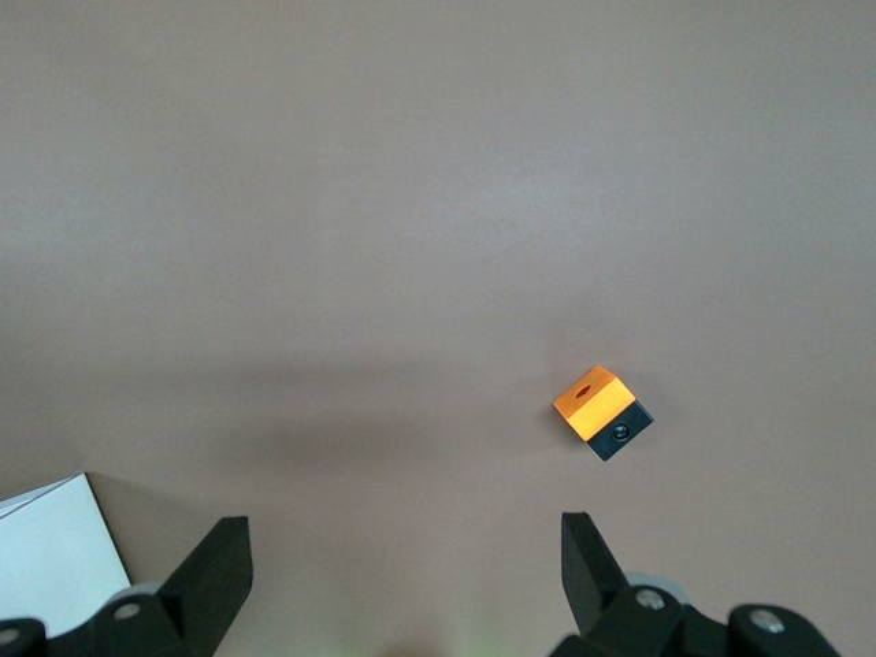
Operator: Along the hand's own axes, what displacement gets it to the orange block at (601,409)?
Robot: 18.5 cm to the right; 7.1 cm down; 39.4 cm forward
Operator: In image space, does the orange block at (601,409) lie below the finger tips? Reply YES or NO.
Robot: NO
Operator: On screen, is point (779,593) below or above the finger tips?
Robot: below
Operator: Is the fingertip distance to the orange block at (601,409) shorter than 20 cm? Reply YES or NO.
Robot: NO
